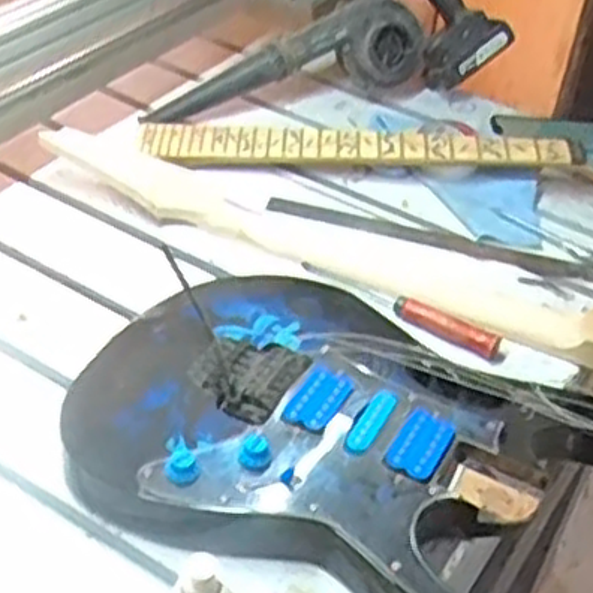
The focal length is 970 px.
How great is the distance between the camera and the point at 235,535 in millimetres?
712

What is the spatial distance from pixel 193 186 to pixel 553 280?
389 millimetres

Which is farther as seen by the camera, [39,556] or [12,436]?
[12,436]

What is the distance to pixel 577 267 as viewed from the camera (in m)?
1.015

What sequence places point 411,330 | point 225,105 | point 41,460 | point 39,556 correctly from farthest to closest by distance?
point 225,105 → point 411,330 → point 41,460 → point 39,556

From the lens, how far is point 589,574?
161.9 cm

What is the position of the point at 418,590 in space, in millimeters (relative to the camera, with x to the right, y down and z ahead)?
(83, 201, 655)

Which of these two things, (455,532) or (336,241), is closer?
(455,532)

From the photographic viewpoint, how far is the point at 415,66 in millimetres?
1241

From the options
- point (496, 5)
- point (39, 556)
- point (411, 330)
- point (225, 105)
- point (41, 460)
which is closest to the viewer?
point (39, 556)

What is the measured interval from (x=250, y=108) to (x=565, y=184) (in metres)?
0.385

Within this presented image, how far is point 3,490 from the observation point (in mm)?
759

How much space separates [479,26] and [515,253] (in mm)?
336

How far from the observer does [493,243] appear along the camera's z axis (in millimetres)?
1037

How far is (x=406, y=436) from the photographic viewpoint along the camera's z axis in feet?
2.459

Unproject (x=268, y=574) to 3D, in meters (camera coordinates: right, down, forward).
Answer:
(-0.020, 0.206, 0.709)

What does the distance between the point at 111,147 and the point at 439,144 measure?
363 mm

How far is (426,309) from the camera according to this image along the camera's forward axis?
0.917 metres

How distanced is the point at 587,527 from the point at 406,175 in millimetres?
893

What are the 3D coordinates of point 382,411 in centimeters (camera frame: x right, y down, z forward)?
(6.8, 9.1, 76.5)

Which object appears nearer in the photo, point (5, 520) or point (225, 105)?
point (5, 520)

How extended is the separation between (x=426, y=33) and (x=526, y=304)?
437 mm

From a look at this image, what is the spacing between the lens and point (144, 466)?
2.327 feet
